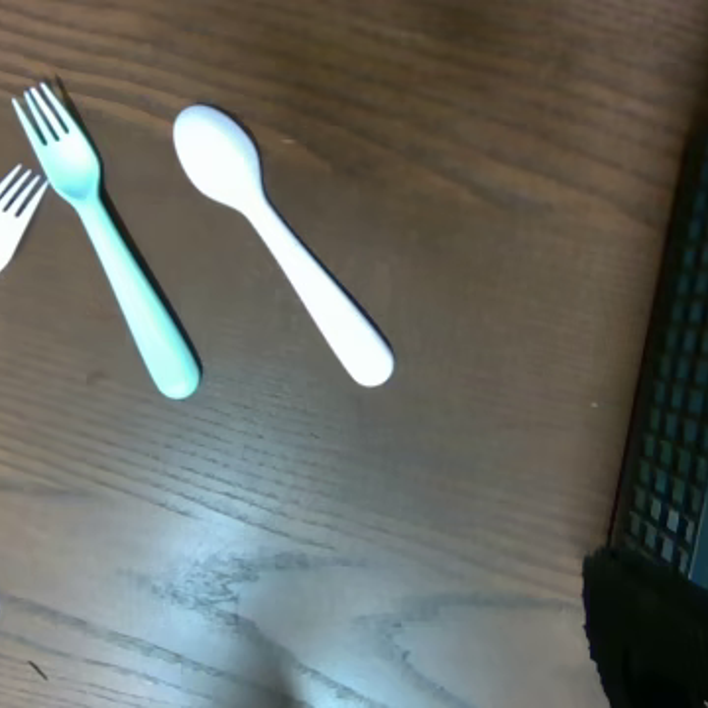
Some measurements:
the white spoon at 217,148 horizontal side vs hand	Left
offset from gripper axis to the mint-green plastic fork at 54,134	10.8 cm to the left, 3.3 cm up
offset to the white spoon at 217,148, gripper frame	3.0 cm to the left, 2.7 cm up, 24.4 cm forward
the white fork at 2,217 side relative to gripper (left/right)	Left
